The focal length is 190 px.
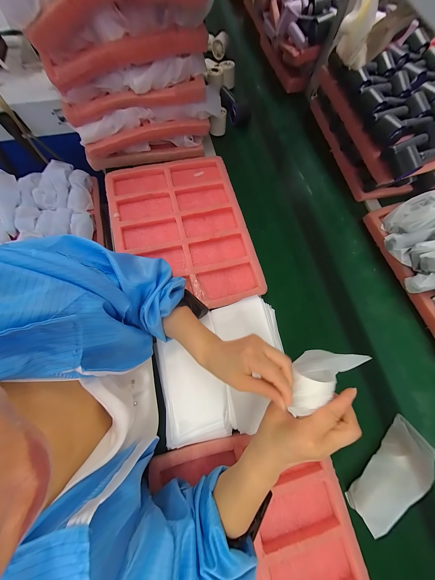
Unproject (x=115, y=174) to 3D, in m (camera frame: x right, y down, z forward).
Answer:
(-0.279, -0.316, 0.517)

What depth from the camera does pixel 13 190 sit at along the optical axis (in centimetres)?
64.4

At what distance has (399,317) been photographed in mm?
560

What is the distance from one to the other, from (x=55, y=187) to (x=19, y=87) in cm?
26.2

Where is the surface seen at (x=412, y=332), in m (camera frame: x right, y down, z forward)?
(0.554, 0.120, 0.536)

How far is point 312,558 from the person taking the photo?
322 millimetres

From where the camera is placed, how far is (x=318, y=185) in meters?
0.709

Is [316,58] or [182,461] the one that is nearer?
[182,461]

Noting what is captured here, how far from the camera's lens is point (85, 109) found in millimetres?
444

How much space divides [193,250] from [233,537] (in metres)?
0.497

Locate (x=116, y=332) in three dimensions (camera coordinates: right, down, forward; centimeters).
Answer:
(-13.2, 5.6, 24.7)

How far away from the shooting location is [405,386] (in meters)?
0.536

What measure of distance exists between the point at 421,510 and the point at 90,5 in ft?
3.642

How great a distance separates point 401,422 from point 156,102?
2.920 feet

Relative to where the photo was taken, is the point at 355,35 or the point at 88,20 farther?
the point at 88,20

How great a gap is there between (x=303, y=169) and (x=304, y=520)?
0.981 meters

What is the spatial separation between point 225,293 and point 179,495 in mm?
359

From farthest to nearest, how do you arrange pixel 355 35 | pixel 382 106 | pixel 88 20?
pixel 382 106 → pixel 88 20 → pixel 355 35

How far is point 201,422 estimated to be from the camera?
0.366 meters

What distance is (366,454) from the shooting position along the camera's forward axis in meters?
0.395

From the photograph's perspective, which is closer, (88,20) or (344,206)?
(88,20)

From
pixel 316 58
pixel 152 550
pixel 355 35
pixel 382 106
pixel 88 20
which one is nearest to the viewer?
pixel 355 35

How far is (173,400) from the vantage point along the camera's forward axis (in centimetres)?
37.7
